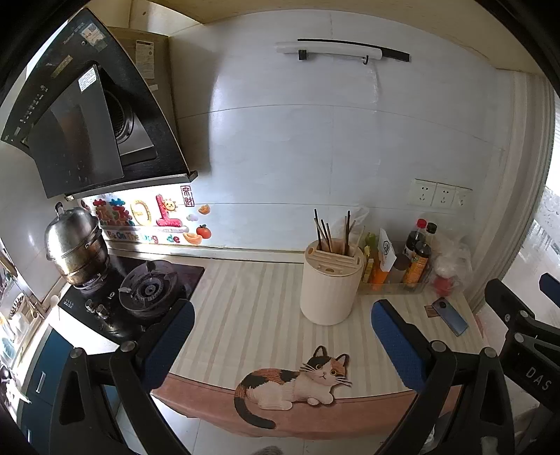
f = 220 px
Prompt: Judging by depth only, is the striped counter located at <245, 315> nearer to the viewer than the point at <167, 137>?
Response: nope

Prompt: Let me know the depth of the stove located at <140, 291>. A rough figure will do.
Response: Roughly 62 centimetres.

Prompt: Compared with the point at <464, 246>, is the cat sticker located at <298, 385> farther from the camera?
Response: nope

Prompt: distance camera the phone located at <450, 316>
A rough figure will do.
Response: Roughly 50 centimetres from the viewpoint.

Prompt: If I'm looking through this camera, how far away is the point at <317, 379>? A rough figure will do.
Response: Close to 43 centimetres.

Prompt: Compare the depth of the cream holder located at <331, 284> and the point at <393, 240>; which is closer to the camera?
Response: Closer: the cream holder located at <331, 284>

